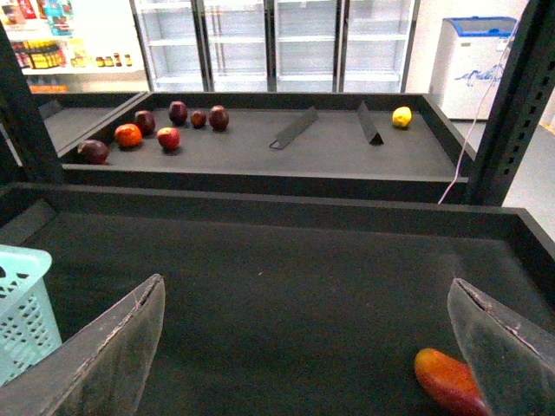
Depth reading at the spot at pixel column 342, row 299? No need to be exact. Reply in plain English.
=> The depth of the spot at pixel column 342, row 299 is 64 cm.
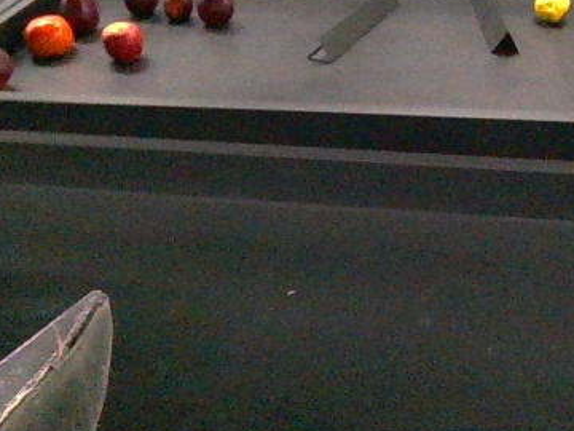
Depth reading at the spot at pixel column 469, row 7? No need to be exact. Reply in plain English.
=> The depth of the spot at pixel column 469, row 7 is 137 cm.
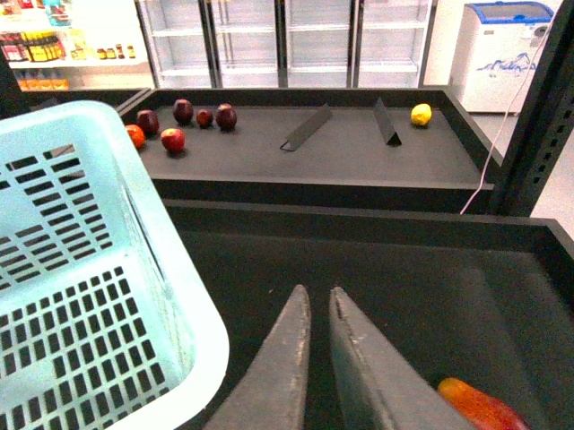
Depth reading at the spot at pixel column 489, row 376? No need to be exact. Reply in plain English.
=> The depth of the spot at pixel column 489, row 376 is 52 cm.
